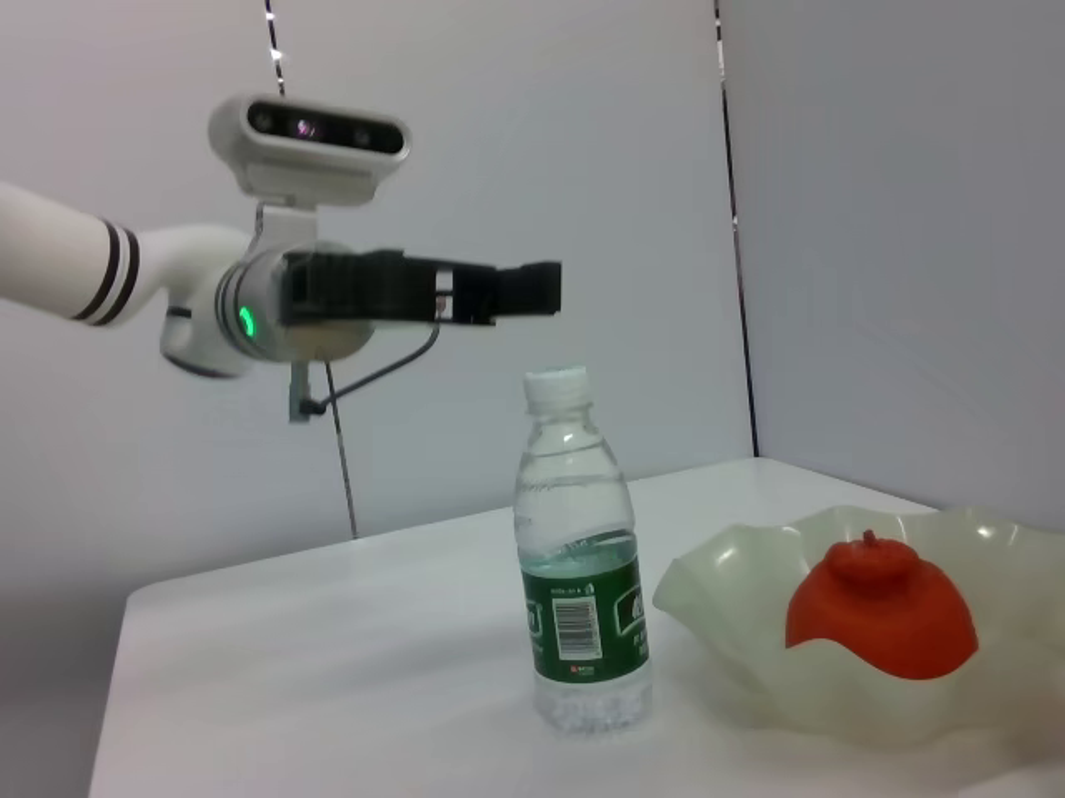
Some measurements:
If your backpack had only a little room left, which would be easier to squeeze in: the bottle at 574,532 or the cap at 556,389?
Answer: The cap
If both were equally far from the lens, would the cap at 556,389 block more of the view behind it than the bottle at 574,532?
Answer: No
